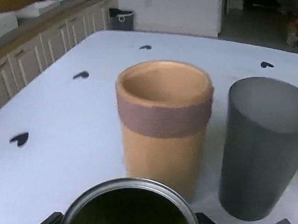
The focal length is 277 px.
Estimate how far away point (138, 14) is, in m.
2.73
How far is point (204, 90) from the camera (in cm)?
18.7
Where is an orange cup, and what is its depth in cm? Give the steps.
Pixel: (164, 128)
Opposite edges: (118, 117), (205, 135)
Size in pixels = √((205 - 118)² + (135 - 117)²) = 89 px
Real size ≈ 6.6 cm
Distance from the camera = focal length × real size / size in pixels = 277 × 6.6 / 89 = 20.5 cm
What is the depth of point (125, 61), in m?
0.51
